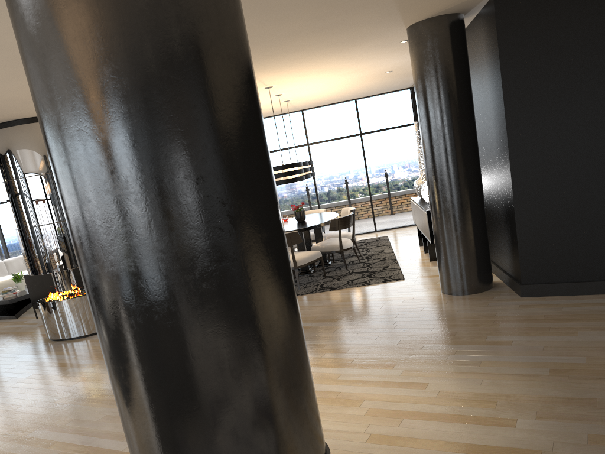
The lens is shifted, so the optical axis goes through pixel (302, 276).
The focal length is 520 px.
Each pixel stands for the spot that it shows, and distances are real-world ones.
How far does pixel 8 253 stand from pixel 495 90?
414 inches

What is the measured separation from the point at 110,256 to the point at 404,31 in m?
4.45

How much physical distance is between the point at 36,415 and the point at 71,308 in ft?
7.98

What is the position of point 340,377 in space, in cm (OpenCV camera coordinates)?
(29, 77, 398)

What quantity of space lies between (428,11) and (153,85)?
365 cm

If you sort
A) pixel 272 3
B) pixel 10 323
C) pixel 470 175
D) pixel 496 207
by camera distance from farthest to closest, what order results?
pixel 10 323 → pixel 496 207 → pixel 470 175 → pixel 272 3

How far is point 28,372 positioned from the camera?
5.63m

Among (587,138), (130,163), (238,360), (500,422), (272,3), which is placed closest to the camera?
(130,163)

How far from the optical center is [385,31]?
202 inches

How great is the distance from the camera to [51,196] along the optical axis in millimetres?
6305

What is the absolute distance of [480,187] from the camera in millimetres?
5310

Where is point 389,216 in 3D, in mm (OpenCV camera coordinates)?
(1833, -1281, 10969)

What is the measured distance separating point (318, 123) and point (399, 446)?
881 cm

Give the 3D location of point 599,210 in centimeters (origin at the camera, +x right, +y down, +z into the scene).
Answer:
(261, -58, 457)

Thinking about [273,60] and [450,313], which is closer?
[450,313]

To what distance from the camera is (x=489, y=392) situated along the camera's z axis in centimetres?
332

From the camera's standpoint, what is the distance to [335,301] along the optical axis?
6.18 metres

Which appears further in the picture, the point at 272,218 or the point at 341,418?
the point at 341,418

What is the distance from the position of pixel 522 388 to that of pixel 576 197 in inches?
86.4

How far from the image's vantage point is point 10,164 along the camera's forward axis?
623 cm

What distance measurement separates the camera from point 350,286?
6.71 meters

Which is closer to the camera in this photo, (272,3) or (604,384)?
(604,384)

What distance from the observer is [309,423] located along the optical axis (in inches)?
94.2
